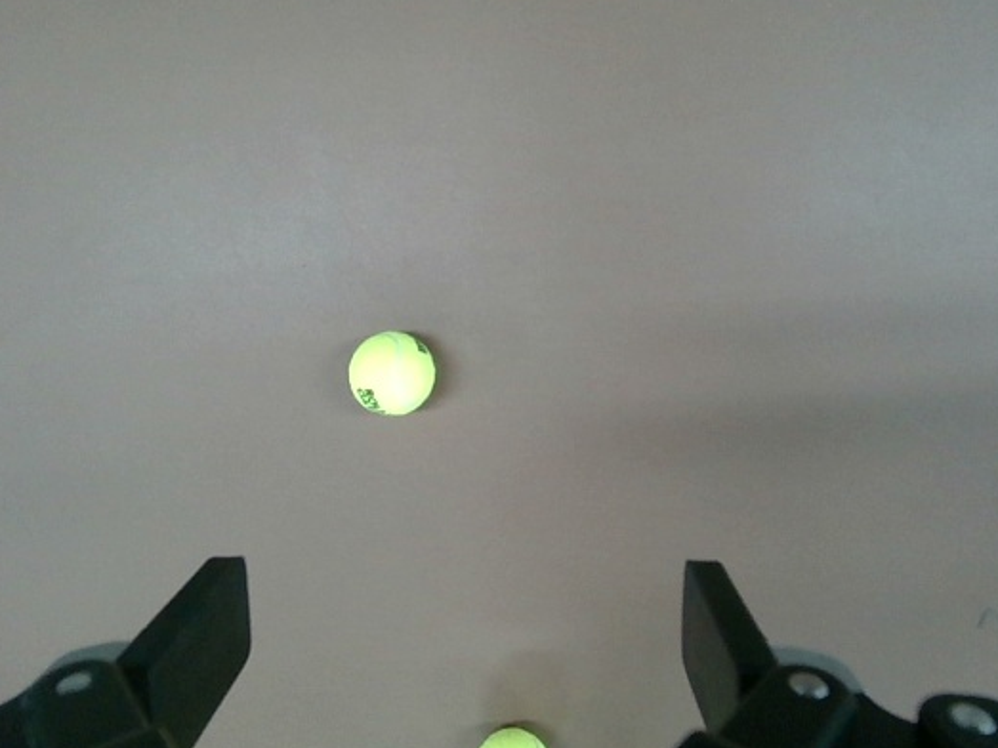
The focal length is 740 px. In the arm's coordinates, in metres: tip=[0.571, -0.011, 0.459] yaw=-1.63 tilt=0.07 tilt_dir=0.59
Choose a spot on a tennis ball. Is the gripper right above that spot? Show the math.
Tennis ball: at (394, 371)
Where the gripper would land: (523, 376)
Offset right in the image ≈ -0.099 m
Offset up in the image ≈ 0.012 m
Image right, in the arm's axes = (cos(yaw), sin(yaw)) = (cos(-1.63), sin(-1.63)) = (-0.059, -0.998)
Image up, in the arm's axes = (-sin(yaw), cos(yaw)) = (0.998, -0.059)
Move = offset right × image right + offset up × image up = -0.099 × (-0.059, -0.998) + 0.012 × (0.998, -0.059) = (0.018, 0.098) m
Goal = tip + move = (0.571, -0.011) + (0.018, 0.098) = (0.589, 0.087) m
Length of the move = √(0.018² + 0.098²) = 0.100 m
Lined up (within 0.02 m)? 0.100 ≥ 0.02, so no
